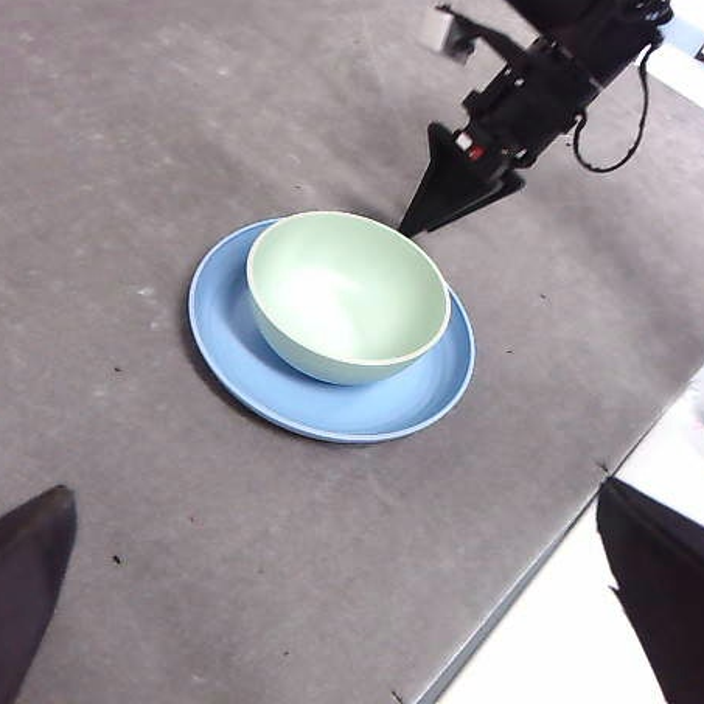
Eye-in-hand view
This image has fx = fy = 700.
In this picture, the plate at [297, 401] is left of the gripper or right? Left.
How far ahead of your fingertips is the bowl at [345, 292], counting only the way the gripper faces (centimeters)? 39.4 centimeters.
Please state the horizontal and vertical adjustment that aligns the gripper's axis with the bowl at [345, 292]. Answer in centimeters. Right 0.3 centimeters; down 8.5 centimeters.
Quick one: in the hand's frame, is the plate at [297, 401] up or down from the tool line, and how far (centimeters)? Down 13.0 centimeters.
